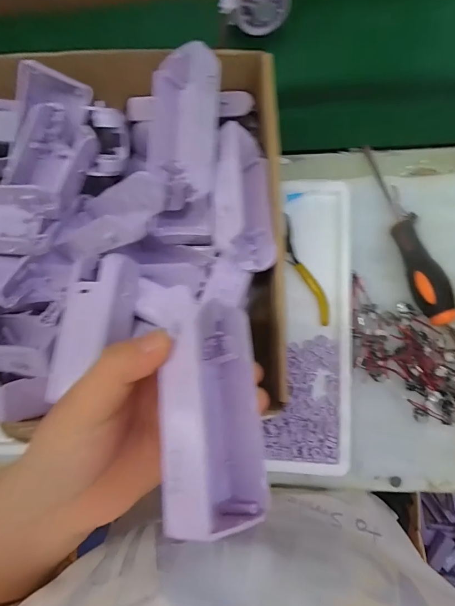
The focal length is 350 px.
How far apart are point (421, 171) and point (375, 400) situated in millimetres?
242

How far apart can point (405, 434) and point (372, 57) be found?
53.2cm

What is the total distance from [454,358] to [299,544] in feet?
0.727

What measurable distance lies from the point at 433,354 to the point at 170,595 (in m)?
0.282

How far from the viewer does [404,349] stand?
12.85 inches

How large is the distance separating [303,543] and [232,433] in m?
0.100

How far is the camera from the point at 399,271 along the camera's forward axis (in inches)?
13.61

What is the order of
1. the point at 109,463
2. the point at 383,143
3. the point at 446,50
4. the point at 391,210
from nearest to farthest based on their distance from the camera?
1. the point at 109,463
2. the point at 391,210
3. the point at 446,50
4. the point at 383,143

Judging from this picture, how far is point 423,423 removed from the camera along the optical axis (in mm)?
315

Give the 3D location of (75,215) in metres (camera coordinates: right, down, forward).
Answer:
(-0.126, -0.072, 0.300)

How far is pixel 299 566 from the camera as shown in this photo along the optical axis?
194 mm

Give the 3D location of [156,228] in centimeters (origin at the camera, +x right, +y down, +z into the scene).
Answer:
(-5.3, -5.5, 26.6)

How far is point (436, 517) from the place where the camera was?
91.0cm

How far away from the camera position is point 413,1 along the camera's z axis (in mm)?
486

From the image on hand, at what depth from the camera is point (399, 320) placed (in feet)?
1.084

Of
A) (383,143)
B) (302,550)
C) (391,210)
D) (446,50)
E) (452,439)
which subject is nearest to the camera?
(302,550)

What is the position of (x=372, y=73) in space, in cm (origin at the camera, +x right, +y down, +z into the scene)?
(21.9, -34.5, 54.0)

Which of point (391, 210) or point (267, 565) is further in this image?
point (391, 210)

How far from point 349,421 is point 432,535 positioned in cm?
85.8

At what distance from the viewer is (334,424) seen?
303 millimetres

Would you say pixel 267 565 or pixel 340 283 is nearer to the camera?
pixel 267 565

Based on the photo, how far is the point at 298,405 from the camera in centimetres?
31.3
